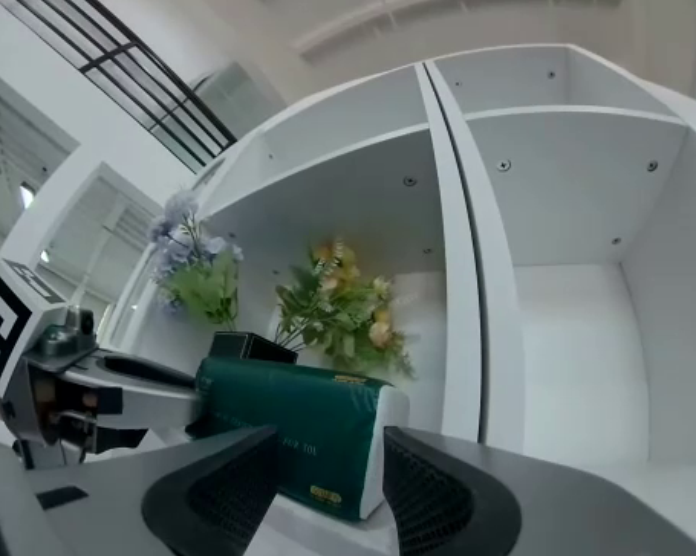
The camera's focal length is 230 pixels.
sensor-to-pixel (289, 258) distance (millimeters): 434
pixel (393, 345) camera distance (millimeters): 318
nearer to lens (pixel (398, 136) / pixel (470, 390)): pixel (470, 390)
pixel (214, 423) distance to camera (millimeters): 133
